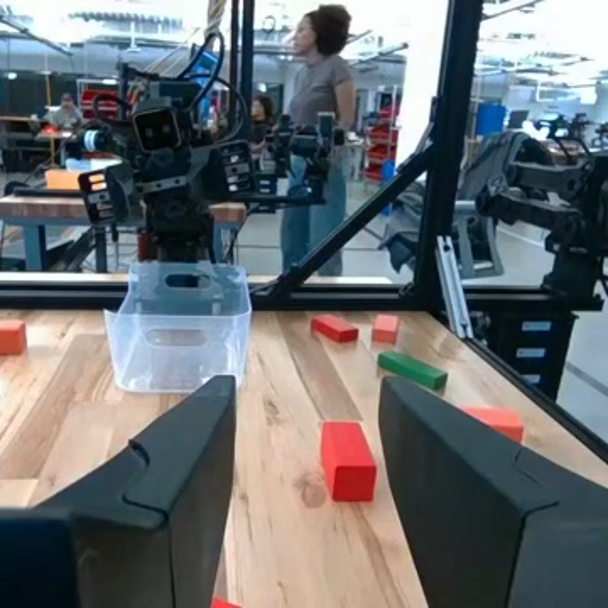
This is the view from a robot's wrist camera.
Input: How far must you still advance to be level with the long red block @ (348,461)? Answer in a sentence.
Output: The along-axis distance from the fingertips to the long red block @ (348,461) works out to 22.5 cm.
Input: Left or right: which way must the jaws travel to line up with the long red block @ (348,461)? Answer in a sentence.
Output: The lateral correction needed for the long red block @ (348,461) is to the right.
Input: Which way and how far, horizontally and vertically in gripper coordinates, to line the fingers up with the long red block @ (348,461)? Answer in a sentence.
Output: In gripper coordinates, pointing the fingers straight at the long red block @ (348,461) calls for a shift of 4.6 cm to the right and 17.5 cm down.
